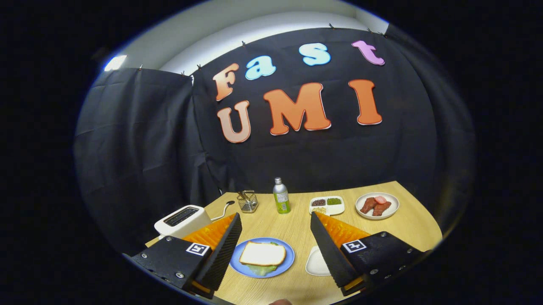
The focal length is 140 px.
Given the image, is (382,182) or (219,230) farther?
(382,182)

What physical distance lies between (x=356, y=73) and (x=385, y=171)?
28.49 inches

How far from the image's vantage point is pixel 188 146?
108.4 cm

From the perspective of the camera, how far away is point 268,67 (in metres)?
0.763

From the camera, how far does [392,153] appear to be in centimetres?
63.5

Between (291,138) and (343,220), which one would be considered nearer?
(343,220)

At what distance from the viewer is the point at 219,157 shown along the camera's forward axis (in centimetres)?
118.7

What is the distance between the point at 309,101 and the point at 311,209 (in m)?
0.672

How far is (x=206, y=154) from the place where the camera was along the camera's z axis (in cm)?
118.5

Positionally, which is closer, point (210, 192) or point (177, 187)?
point (177, 187)

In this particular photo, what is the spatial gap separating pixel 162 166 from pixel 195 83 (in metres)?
1.032

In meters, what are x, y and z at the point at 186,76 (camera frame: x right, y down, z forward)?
(-0.995, -1.040, 1.044)

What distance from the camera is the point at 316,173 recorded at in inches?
33.52

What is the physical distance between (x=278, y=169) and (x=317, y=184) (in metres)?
0.290

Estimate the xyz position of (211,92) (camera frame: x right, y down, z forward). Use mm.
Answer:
(-579, -683, 1027)

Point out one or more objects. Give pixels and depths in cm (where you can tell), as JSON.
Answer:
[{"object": "counter", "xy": [407, 228]}, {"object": "greens", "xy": [262, 270]}, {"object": "blue plate", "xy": [288, 261], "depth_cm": 30.0}]

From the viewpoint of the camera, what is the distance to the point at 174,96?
37.73 inches

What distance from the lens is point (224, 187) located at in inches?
48.35
